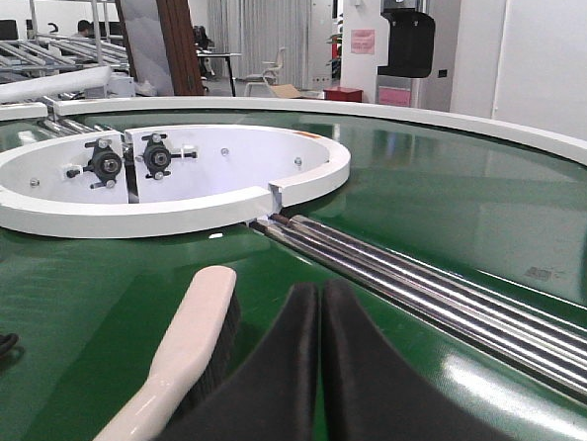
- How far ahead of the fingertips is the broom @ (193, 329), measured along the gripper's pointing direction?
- 0.175 m
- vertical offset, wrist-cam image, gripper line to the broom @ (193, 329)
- Down by 0.134 m
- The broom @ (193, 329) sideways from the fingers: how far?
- Left by 0.081 m
